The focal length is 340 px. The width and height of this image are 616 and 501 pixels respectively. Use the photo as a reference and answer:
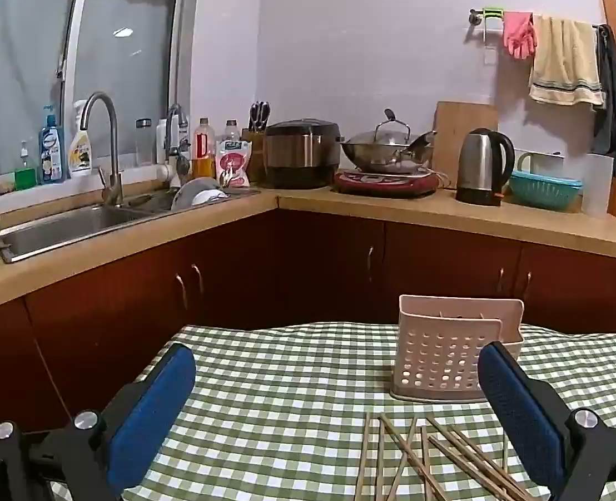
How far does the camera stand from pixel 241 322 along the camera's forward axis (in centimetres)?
100.5

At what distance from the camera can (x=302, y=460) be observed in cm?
36.2

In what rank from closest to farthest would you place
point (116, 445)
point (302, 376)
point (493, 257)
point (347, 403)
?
point (116, 445)
point (347, 403)
point (302, 376)
point (493, 257)

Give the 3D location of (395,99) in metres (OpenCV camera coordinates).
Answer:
(0.365, -0.649, 1.334)

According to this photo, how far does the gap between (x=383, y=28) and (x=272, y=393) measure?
4.838ft

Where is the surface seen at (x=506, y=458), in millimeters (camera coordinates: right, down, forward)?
(241, 264, 317)

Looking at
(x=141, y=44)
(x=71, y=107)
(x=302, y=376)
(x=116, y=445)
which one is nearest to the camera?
(x=116, y=445)

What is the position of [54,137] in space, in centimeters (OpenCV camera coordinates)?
(-86.4, -37.3, 87.6)

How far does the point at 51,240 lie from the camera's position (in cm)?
72.9

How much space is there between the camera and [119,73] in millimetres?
1213

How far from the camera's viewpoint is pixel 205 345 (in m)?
0.611

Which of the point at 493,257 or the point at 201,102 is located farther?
the point at 201,102

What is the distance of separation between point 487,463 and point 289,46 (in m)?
1.803

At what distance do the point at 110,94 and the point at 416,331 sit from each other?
1.498m

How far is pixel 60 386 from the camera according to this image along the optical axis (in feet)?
1.686

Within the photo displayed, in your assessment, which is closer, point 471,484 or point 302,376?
point 471,484

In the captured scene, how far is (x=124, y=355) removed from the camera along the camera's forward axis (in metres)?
0.654

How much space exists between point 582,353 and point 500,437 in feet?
1.051

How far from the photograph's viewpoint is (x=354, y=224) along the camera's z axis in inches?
37.82

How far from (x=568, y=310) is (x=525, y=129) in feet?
2.507

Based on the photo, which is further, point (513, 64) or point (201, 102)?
point (201, 102)

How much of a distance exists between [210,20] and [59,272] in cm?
139.8

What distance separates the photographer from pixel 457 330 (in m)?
0.406
